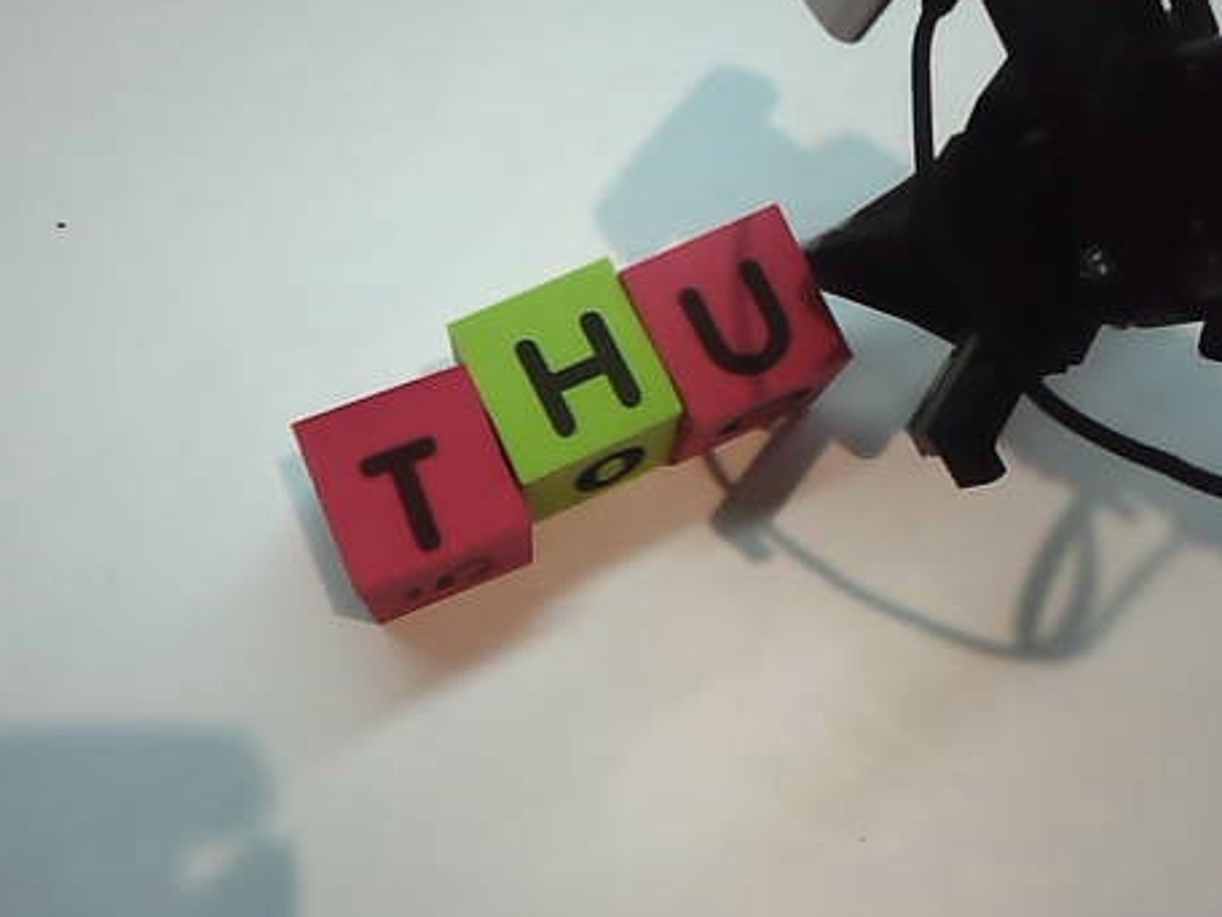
Prompt: Counting the pinkish-red block near (x=735, y=317) and the red block near (x=422, y=497), how many lie further left in the image than the red block near (x=422, y=497): one or none?
Response: none

Prompt: Does moving the pinkish-red block near (x=735, y=317) a short way to the left in the image take it farther from the red block near (x=422, y=497)?
Response: no

